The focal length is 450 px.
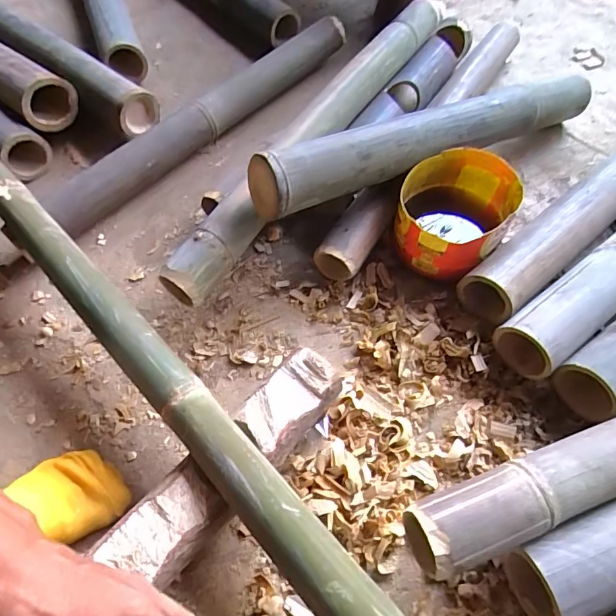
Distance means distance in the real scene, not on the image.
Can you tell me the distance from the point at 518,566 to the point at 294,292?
0.38 meters

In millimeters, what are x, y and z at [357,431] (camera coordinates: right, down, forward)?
(54, 135, 489)

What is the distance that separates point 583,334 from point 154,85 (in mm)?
812

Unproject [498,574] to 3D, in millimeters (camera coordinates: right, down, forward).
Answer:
(184, 257, 433)

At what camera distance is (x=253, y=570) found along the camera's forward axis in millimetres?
437

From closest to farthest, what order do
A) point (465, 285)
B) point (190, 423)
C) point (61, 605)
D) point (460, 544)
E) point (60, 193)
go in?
point (61, 605) < point (460, 544) < point (190, 423) < point (465, 285) < point (60, 193)

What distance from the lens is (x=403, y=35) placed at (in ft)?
2.09

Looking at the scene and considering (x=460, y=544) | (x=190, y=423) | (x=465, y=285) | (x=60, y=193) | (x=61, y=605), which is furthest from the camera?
(x=60, y=193)

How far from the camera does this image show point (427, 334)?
0.54 meters

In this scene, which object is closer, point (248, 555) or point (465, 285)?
point (248, 555)

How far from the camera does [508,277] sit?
507 millimetres

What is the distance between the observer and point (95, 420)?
506 millimetres

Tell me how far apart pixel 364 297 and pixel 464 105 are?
0.898 feet

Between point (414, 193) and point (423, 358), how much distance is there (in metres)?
0.23

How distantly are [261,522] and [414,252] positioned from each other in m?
0.36

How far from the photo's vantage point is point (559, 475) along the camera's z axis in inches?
15.39

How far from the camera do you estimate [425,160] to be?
563 mm

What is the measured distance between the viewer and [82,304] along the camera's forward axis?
0.47 meters

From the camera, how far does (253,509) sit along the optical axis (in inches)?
14.98

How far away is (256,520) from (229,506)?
41 mm

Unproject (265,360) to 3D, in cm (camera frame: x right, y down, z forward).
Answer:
(-5.2, 6.3, 54.5)

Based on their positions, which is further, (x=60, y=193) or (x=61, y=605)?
(x=60, y=193)

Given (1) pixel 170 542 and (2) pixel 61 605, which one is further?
(1) pixel 170 542
